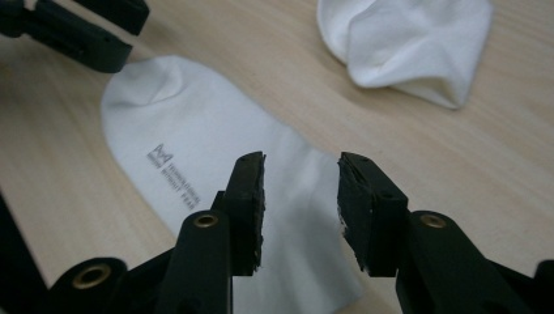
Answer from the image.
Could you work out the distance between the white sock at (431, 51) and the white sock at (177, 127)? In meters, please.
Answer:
0.151 m.
